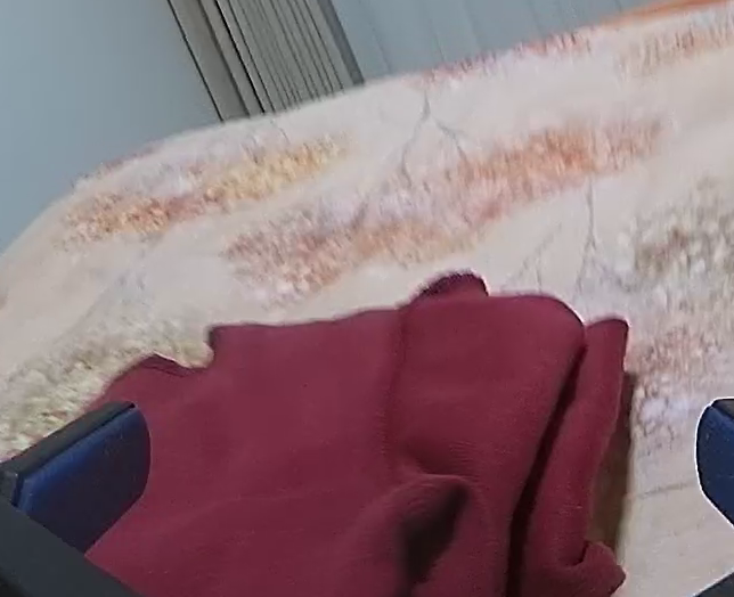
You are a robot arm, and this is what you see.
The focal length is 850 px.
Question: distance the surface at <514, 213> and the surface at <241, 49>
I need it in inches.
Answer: 98.6 in

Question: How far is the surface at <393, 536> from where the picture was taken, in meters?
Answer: 0.160 m

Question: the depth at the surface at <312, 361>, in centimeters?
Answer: 31.6 cm

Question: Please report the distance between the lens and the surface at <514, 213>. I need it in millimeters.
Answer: 486 mm

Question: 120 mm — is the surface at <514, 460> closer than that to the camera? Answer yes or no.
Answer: no

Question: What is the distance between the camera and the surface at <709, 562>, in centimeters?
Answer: 19.9 cm

